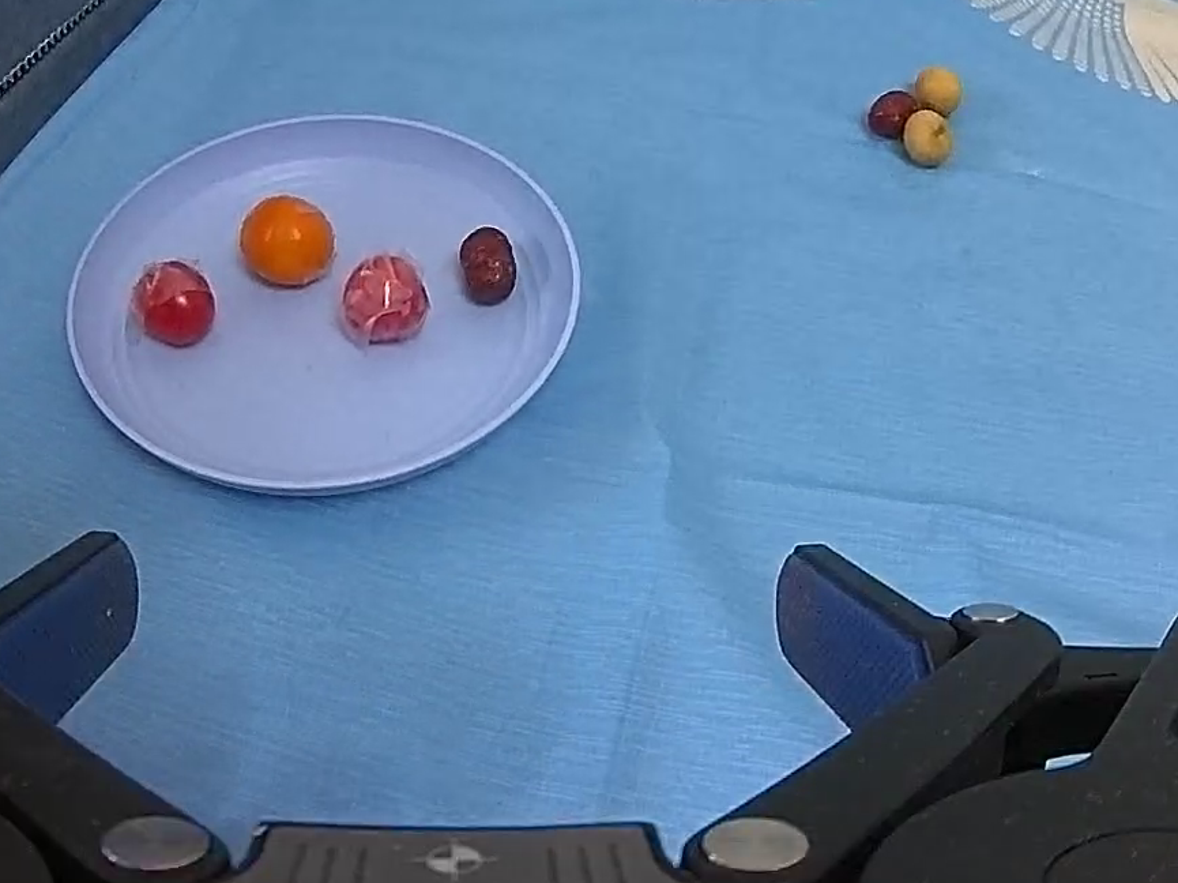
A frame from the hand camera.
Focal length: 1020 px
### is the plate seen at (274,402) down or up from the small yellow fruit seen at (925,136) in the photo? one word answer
down

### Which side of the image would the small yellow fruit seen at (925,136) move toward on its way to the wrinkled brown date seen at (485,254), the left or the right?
left

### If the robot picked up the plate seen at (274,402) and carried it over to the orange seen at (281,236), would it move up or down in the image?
up

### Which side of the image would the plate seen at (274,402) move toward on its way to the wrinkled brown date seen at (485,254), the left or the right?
right

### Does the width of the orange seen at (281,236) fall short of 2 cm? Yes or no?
no

